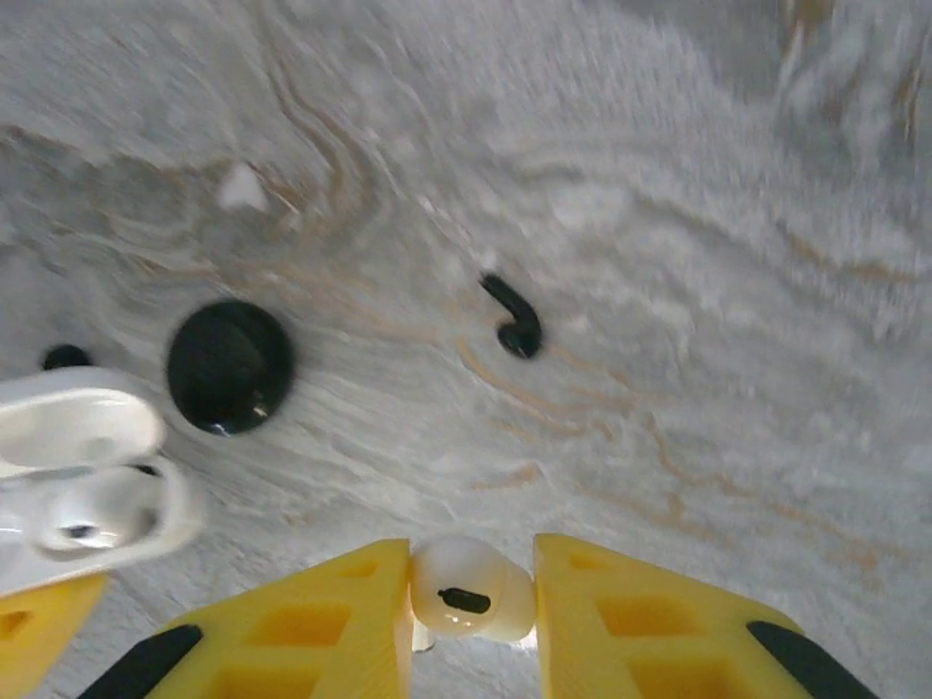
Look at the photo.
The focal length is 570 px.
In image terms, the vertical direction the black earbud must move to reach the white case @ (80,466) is down.
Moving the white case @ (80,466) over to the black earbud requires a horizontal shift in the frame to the right.
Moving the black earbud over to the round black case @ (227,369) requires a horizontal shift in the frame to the left.
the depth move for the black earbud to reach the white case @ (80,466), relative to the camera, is closer
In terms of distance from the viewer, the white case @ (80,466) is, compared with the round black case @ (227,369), closer.
